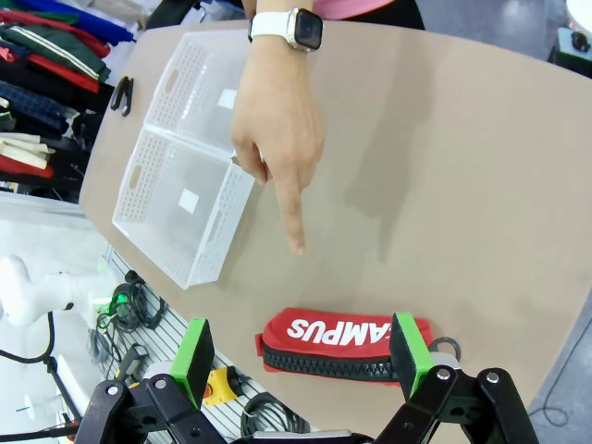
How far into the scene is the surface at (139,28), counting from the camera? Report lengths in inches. ~104.5 inches
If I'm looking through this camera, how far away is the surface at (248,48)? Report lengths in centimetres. ~54.4 centimetres
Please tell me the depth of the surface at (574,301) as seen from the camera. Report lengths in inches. ~11.2 inches
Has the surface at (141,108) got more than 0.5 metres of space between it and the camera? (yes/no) yes
